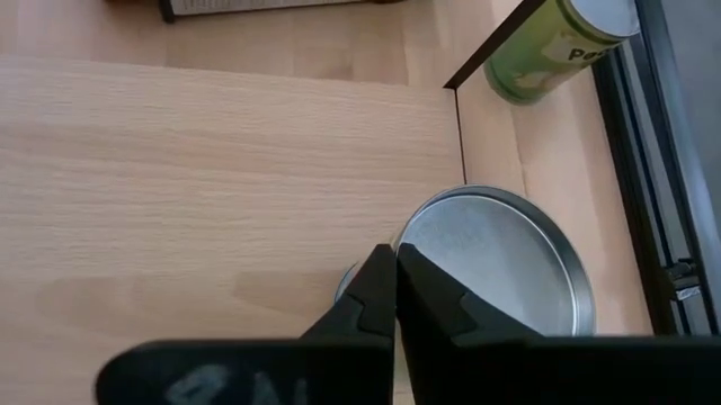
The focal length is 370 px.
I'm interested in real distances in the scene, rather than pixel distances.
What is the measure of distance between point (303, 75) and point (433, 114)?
0.11m

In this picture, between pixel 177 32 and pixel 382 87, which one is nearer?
pixel 382 87

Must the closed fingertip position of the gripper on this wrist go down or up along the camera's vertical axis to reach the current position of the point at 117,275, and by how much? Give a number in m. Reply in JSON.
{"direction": "down", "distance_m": 0.021}

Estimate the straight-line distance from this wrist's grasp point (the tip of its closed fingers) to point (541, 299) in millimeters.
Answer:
59

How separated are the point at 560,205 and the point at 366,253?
0.20 meters

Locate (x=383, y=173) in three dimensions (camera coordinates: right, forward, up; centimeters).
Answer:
(1.5, 23.7, 1.7)

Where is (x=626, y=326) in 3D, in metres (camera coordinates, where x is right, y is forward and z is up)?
(0.224, 0.304, -0.106)

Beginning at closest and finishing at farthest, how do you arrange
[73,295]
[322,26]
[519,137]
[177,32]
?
[73,295]
[177,32]
[322,26]
[519,137]

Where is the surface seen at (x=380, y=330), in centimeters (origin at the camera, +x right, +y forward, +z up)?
(0.3, 5.9, -2.1)

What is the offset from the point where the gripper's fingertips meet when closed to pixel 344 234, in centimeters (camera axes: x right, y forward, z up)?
(-2.0, 11.4, -0.2)

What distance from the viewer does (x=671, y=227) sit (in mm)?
318

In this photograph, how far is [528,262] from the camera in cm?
13.2

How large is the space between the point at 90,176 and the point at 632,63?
45.1 cm

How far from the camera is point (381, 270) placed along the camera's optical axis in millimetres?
83

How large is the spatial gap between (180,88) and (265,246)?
110 mm

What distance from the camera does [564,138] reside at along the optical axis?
333 millimetres

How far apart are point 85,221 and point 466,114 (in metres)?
0.28

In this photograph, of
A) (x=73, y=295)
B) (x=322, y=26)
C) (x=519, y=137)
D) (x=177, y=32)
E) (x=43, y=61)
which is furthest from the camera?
(x=519, y=137)

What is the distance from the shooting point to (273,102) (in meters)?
0.23

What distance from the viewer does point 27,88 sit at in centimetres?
20.2

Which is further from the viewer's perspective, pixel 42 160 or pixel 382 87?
pixel 382 87

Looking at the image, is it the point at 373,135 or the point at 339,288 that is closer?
the point at 339,288

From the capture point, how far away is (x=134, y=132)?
0.687ft

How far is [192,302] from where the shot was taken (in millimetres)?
196

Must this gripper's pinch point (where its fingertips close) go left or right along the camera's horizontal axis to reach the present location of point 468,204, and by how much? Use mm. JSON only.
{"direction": "right", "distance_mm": 29}

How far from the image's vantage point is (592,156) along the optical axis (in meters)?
0.34
